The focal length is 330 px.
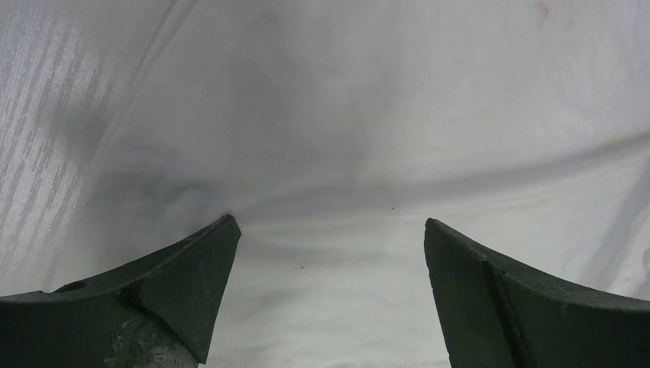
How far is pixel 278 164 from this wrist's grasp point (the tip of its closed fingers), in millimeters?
36

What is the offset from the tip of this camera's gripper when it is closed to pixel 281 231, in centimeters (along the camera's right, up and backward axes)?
(-2.3, -0.5, -1.6)

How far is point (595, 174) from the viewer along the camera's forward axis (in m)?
0.311

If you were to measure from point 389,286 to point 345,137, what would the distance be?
0.110 metres

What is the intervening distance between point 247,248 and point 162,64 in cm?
8.7

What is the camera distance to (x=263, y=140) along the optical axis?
146mm

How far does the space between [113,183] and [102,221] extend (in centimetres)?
1.6

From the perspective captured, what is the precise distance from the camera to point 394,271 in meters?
0.217

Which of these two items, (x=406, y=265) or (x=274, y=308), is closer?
(x=274, y=308)

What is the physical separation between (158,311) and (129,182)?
65 mm

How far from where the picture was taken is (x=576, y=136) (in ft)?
0.890

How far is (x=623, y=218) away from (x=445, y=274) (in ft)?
1.302

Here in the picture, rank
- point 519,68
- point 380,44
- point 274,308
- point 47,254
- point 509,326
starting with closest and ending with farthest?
point 509,326
point 47,254
point 380,44
point 274,308
point 519,68

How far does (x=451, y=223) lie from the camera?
0.228m

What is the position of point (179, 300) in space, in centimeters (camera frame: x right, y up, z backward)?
(-4.3, -3.2, -9.4)

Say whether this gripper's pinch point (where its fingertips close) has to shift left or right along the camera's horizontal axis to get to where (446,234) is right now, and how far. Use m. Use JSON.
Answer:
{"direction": "right", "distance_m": 0.044}

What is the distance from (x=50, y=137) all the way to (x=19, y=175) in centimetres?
1.6

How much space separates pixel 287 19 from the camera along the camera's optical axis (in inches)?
5.28

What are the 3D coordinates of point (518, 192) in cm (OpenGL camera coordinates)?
(14.6, -0.4, -25.7)

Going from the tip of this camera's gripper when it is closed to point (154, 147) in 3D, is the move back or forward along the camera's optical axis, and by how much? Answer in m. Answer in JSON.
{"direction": "back", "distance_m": 0.023}

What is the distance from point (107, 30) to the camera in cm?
10.8

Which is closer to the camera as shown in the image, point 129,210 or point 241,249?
point 129,210

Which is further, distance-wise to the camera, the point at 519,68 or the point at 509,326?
the point at 519,68

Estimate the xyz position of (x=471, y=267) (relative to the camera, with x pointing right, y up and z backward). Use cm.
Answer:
(4.3, -2.4, -10.0)

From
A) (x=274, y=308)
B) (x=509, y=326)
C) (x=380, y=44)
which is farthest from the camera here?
(x=274, y=308)

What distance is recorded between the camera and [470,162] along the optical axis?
217mm

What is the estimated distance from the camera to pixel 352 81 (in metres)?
0.158
